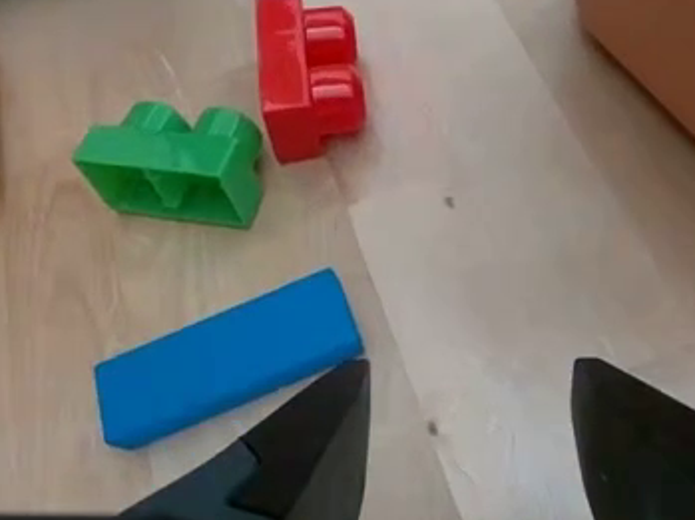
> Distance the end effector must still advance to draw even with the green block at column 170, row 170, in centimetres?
13.2 centimetres along the approach axis.
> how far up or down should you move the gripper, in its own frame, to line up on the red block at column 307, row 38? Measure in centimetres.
It's 5.2 centimetres up.
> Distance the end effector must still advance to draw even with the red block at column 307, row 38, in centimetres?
17.2 centimetres along the approach axis.
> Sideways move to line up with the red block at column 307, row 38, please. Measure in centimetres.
That's 5.1 centimetres left.
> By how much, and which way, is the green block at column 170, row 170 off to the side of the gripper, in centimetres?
It comes to 9.7 centimetres left.
